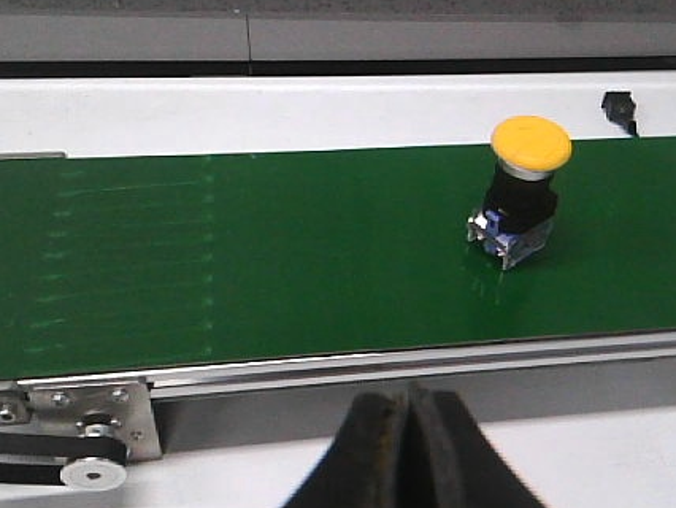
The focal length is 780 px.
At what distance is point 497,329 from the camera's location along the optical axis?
0.371 metres

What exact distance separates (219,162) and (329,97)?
18.7cm

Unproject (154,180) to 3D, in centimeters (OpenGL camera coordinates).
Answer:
(-10.0, 4.0, -44.0)

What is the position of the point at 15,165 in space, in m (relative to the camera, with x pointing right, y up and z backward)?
(-0.175, 0.048, -0.446)

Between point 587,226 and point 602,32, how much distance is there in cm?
28.0

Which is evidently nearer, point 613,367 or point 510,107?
point 613,367

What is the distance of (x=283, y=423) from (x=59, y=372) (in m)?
0.117

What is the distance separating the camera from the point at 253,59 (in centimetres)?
63.0

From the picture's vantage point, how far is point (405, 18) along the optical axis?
60.9cm

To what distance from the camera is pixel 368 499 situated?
0.278 ft

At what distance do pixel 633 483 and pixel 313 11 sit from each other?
40.0cm

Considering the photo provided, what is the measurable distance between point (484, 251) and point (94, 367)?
0.198 meters

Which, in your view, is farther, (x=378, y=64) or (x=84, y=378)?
(x=378, y=64)

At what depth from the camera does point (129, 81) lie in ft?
2.037

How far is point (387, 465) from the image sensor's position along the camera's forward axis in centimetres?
9.4

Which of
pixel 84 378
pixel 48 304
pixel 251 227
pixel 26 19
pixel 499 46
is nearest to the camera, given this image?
pixel 84 378

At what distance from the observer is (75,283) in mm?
390

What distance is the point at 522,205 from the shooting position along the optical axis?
1.204 ft

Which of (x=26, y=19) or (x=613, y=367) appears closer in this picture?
(x=613, y=367)

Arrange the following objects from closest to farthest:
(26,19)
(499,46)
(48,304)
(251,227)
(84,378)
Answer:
(84,378) → (48,304) → (251,227) → (26,19) → (499,46)

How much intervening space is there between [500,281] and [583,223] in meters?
0.068

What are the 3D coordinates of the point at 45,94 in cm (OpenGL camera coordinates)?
(-21.6, 11.8, -60.5)

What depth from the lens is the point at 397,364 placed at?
369 millimetres
